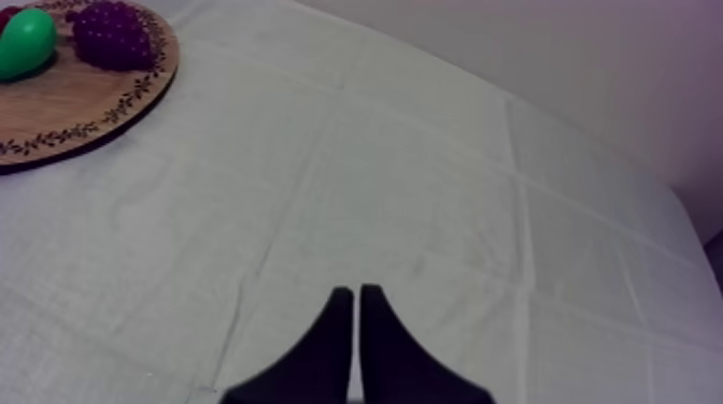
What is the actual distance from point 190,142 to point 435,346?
278mm

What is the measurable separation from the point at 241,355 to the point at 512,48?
54.5 cm

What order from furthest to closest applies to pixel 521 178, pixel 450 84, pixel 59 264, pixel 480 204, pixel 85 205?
pixel 450 84
pixel 521 178
pixel 480 204
pixel 85 205
pixel 59 264

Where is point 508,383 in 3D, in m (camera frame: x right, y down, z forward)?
(0.097, 0.130, 0.271)

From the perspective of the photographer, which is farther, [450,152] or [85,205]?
[450,152]

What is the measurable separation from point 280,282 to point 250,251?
0.034m

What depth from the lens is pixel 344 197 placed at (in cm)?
36.4

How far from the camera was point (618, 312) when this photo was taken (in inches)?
13.94

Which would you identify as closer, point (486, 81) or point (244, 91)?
point (244, 91)

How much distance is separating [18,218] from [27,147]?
0.076 meters

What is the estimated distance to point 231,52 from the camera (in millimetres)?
477

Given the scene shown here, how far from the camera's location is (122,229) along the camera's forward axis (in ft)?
0.930

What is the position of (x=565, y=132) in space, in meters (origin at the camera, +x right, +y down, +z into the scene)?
(0.291, -0.108, 0.581)

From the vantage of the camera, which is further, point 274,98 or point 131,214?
point 274,98

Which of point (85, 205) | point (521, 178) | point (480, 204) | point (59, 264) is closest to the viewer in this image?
point (59, 264)

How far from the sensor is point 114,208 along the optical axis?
0.961 feet

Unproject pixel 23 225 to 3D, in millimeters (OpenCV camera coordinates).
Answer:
(-290, 18, 257)

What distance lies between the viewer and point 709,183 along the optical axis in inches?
24.10

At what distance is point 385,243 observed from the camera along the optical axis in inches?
13.38

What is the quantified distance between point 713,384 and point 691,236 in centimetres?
30.5

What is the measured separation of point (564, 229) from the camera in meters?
0.422

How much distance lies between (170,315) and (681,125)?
0.762 metres

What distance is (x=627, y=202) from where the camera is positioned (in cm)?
51.4
